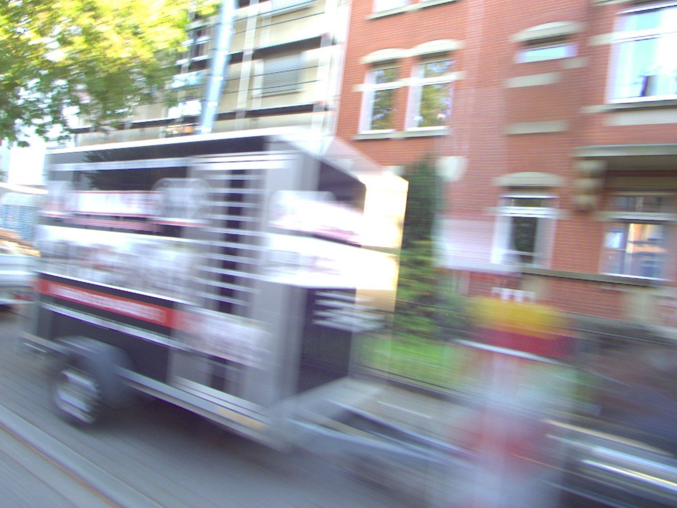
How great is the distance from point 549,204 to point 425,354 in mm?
5732

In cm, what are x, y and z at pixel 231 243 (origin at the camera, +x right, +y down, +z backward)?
(-72, -7, -277)

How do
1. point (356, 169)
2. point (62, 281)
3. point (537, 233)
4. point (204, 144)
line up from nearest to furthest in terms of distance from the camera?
point (204, 144) < point (356, 169) < point (62, 281) < point (537, 233)

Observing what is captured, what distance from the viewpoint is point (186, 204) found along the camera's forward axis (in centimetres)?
301

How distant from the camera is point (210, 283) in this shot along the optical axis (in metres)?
2.74

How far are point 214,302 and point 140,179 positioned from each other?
4.15 feet

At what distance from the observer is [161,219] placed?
3077 millimetres

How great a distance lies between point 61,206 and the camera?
3851 millimetres

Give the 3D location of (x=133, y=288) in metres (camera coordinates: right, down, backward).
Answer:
(-1.63, 0.27, -3.21)

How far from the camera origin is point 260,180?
2652mm

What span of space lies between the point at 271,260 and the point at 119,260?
1.57m

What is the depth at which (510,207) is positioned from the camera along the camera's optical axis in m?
11.1

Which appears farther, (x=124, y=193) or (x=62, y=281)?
(x=62, y=281)

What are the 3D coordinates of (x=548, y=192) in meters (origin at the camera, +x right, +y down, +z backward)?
(5.16, -1.45, -10.69)

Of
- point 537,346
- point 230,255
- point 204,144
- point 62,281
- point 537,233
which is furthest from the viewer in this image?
point 537,233

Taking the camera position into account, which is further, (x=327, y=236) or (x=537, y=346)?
(x=327, y=236)

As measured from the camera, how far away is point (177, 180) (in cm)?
307

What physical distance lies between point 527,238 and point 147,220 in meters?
15.0

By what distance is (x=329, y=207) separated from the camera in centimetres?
300

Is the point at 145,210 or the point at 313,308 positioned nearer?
the point at 313,308

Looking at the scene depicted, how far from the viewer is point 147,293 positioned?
10.4 feet

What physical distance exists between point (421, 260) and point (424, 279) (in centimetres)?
43

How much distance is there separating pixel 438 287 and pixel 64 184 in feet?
30.6
